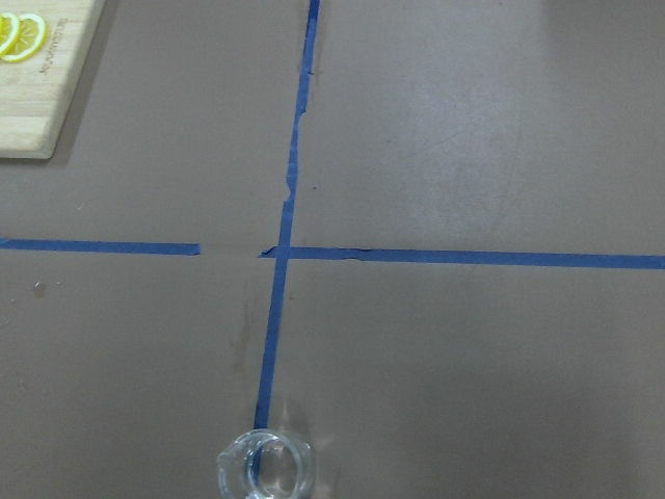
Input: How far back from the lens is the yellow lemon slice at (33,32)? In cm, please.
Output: Close to 48.5 centimeters.
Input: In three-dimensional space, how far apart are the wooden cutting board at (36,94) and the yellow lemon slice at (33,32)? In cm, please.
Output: Around 7.6 centimeters.
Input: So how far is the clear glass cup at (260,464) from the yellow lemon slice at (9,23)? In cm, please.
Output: Just about 49.7 centimeters.
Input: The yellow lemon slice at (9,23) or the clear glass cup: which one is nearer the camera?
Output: The clear glass cup, it seems.
